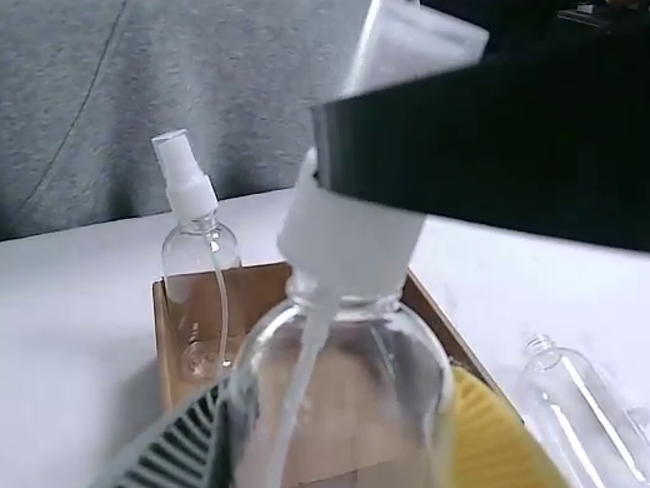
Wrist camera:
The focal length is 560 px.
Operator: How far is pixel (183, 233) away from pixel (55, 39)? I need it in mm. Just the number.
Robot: 250
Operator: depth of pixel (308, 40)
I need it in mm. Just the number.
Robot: 539
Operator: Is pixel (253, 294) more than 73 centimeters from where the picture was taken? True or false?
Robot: False
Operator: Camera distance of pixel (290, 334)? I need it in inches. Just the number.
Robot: 3.8
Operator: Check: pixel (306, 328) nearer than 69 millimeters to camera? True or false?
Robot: False
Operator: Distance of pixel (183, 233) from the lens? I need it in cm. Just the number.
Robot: 30.7
